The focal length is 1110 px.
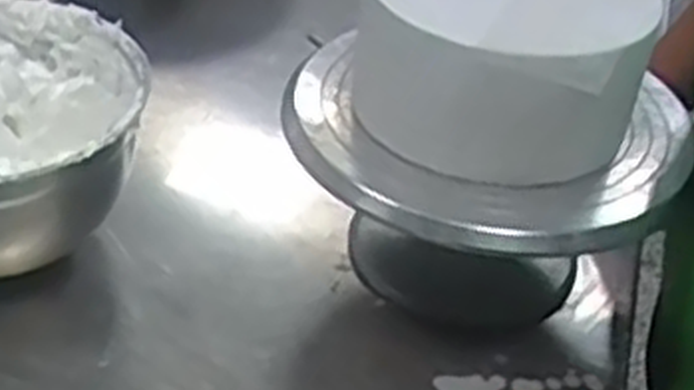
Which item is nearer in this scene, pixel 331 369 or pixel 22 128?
pixel 331 369

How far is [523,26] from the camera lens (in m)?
0.86

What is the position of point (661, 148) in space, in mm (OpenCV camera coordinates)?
(212, -31, 780)

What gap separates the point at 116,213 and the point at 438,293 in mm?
268

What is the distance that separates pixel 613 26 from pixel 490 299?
0.693 ft

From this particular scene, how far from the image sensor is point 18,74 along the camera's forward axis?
849 mm

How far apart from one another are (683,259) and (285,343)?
27.3cm

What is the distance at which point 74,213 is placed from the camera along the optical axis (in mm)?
798

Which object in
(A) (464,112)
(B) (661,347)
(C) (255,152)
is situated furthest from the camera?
(C) (255,152)

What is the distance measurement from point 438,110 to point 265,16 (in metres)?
0.47

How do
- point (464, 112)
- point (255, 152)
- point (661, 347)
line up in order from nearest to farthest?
point (464, 112)
point (661, 347)
point (255, 152)

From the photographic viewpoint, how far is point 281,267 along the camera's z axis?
0.84 m

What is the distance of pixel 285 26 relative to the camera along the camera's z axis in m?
1.15

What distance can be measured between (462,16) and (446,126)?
0.643 feet

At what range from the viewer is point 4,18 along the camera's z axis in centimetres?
84.6

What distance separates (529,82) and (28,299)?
1.331 feet

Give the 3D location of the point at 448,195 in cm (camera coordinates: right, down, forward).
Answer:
(6.4, 0.1, 71.9)

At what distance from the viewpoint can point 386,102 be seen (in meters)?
0.76

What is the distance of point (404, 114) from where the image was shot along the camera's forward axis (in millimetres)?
751

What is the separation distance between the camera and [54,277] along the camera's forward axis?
32.77 inches

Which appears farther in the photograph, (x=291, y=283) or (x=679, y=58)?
(x=679, y=58)

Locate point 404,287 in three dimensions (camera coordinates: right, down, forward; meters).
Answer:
(0.042, 0.068, 0.824)

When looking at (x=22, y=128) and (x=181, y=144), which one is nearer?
(x=22, y=128)
